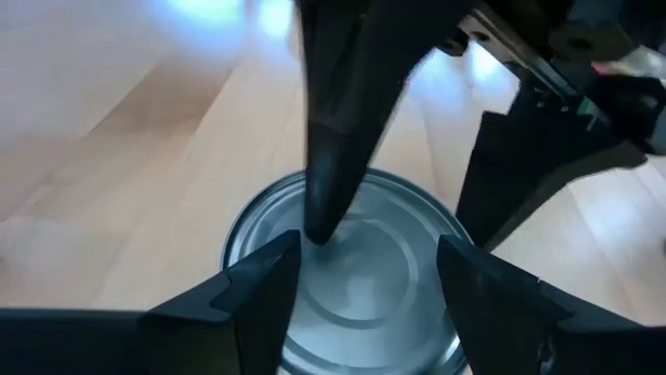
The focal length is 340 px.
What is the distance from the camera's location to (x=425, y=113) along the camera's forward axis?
0.566 feet

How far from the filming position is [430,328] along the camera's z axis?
10.4cm

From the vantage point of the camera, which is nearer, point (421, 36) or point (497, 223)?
point (421, 36)

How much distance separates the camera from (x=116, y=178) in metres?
0.116

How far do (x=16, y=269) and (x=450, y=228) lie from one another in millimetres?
133

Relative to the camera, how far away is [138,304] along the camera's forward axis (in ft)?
0.297

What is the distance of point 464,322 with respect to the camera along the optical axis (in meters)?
0.088

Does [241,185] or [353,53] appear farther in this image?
[241,185]

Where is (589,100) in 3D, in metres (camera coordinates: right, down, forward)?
(0.087, -0.031, 0.114)

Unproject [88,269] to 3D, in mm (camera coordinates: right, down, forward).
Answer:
(-70, 22, 94)

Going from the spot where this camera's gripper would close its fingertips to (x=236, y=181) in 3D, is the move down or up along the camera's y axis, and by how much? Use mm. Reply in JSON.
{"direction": "up", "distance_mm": 22}

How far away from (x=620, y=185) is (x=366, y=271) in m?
0.148

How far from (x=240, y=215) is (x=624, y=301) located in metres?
0.144

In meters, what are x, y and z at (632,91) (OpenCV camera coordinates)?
(0.096, -0.032, 0.108)

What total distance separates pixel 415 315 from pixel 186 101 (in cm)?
12.6

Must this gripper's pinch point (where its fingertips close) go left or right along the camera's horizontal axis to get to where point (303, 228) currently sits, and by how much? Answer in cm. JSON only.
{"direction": "left", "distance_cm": 2.1}

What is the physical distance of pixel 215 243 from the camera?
106 millimetres

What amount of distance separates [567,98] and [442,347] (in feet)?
0.314

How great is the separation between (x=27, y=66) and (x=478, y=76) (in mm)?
227

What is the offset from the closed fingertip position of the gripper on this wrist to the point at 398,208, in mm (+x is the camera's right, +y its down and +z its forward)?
(12, -13, 9)

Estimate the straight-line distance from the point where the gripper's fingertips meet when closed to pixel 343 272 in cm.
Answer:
1.1

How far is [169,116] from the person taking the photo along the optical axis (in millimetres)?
139

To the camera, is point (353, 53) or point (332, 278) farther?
point (332, 278)

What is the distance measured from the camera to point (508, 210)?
4.74 inches

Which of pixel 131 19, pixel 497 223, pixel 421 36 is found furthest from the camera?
pixel 131 19

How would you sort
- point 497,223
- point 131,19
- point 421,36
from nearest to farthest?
point 421,36
point 497,223
point 131,19

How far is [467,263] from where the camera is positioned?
8.5 centimetres
